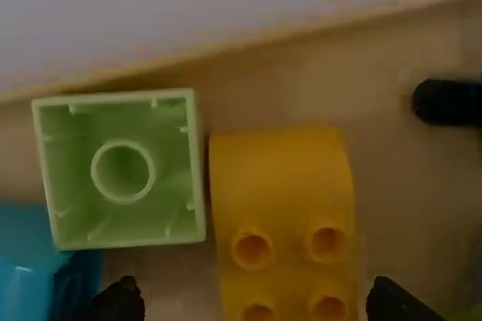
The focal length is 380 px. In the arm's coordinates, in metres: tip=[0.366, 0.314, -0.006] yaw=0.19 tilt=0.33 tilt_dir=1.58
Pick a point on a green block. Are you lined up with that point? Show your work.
Green block: pixel (120, 158)
Going straight down, the gripper lands at: (253, 298)
Error right in the picture ≈ -0.031 m
Error up in the picture ≈ 0.036 m
Picture right, in the arm's axes = (cos(yaw), sin(yaw)) = (cos(0.19), sin(0.19)) = (0.982, 0.189)
Picture up, in the arm's axes = (-sin(yaw), cos(yaw)) = (-0.189, 0.982)
Move = error right × picture right + error up × picture up = -0.031 × (0.982, 0.189) + 0.036 × (-0.189, 0.982) = (-0.037, 0.029) m
Target = tip + move = (0.366, 0.314) + (-0.037, 0.029) = (0.329, 0.343) m
Distance to move = √((-0.037)² + 0.029²) = 0.047 m
Lined up (within 0.02 m)? 0.047 ≥ 0.02, so no
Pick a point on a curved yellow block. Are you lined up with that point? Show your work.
Curved yellow block: pixel (283, 207)
Going straight down, the gripper lands at: (253, 298)
Error right in the picture ≈ 0.006 m
Error up in the picture ≈ 0.025 m
Picture right, in the arm's axes = (cos(yaw), sin(yaw)) = (cos(0.19), sin(0.19)) = (0.982, 0.189)
Picture up, in the arm's axes = (-sin(yaw), cos(yaw)) = (-0.189, 0.982)
Move = error right × picture right + error up × picture up = 0.006 × (0.982, 0.189) + 0.025 × (-0.189, 0.982) = (0.001, 0.026) m
Target = tip + move = (0.366, 0.314) + (0.001, 0.026) = (0.367, 0.340) m
Distance to move = √(0.001² + 0.026²) = 0.026 m
Lined up (within 0.02 m)? 0.026 ≥ 0.02, so no
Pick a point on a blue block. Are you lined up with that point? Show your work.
Blue block: pixel (17, 287)
Going straight down, the gripper lands at: (253, 298)
Error right in the picture ≈ -0.050 m
Error up in the picture ≈ 0.012 m
Picture right, in the arm's axes = (cos(yaw), sin(yaw)) = (cos(0.19), sin(0.19)) = (0.982, 0.189)
Picture up, in the arm's axes = (-sin(yaw), cos(yaw)) = (-0.189, 0.982)
Move = error right × picture right + error up × picture up = -0.050 × (0.982, 0.189) + 0.012 × (-0.189, 0.982) = (-0.051, 0.002) m
Target = tip + move = (0.366, 0.314) + (-0.051, 0.002) = (0.315, 0.316) m
Distance to move = √((-0.051)² + 0.002²) = 0.051 m
Lined up (within 0.02 m)? 0.051 ≥ 0.02, so no
